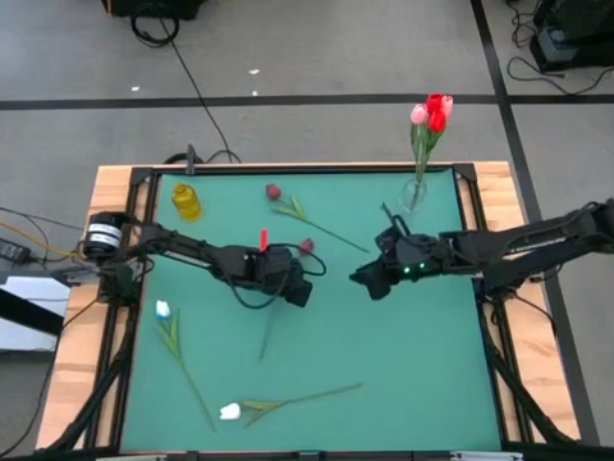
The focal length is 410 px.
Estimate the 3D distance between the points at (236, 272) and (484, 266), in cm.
45.8
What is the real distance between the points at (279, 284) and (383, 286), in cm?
20.8
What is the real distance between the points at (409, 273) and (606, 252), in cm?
33.6
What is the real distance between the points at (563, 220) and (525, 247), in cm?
7.6
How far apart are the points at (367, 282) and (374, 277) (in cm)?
1.9
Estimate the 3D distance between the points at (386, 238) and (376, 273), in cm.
7.3
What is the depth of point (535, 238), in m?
0.707
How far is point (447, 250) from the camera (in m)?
0.748
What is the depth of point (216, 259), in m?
0.769
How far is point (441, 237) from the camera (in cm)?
75.9
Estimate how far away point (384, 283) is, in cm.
78.9
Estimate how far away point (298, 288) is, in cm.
92.0
